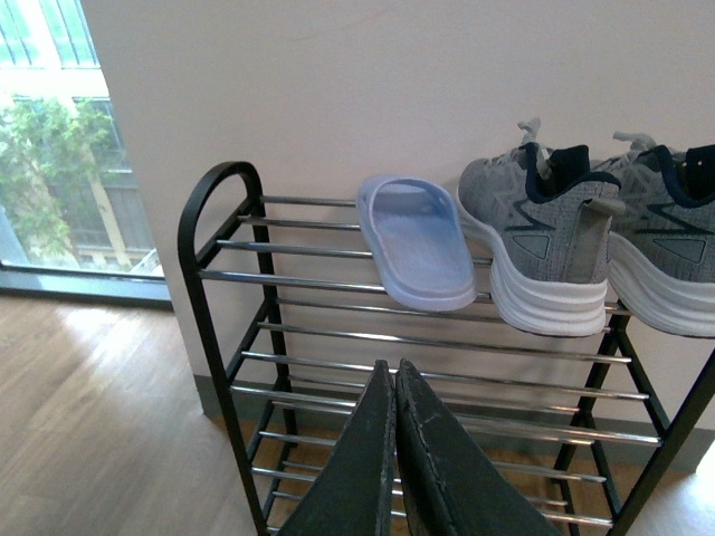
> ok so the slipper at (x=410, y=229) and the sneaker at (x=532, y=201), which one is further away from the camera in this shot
the slipper
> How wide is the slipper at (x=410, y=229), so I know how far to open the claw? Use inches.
3.5 in
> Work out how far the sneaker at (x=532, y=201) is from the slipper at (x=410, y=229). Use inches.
5.9 in
